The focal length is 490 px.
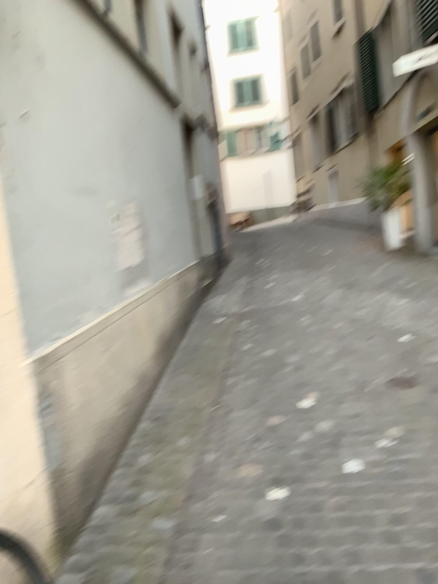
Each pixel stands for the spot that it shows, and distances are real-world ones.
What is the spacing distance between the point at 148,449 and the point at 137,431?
199 millimetres

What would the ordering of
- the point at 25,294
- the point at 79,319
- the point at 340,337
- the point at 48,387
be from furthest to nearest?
the point at 340,337 > the point at 79,319 > the point at 48,387 > the point at 25,294

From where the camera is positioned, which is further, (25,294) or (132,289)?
(132,289)

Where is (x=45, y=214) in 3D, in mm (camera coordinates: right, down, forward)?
(-734, -319, 2055)

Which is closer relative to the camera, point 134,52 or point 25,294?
point 25,294

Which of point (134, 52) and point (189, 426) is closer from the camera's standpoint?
point (189, 426)

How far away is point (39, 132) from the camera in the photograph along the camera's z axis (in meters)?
2.06

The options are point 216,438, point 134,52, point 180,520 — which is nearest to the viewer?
point 180,520

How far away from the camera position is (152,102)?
169 inches

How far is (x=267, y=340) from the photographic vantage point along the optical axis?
14.5 feet

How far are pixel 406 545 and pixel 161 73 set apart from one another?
4545mm

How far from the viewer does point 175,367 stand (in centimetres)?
391

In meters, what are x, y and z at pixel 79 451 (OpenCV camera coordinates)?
(-0.62, 0.71, 2.16)

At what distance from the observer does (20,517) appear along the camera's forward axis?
5.48ft

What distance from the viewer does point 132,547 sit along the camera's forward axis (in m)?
2.01

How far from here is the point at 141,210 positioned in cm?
361

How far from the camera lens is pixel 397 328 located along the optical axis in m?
4.30

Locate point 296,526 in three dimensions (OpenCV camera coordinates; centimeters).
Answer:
(32, 98, 202)

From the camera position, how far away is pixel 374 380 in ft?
10.9

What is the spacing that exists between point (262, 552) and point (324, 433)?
3.06 ft

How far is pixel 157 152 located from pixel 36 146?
93.4 inches

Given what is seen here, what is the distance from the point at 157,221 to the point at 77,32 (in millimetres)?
1676

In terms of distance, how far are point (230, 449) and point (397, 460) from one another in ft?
2.81
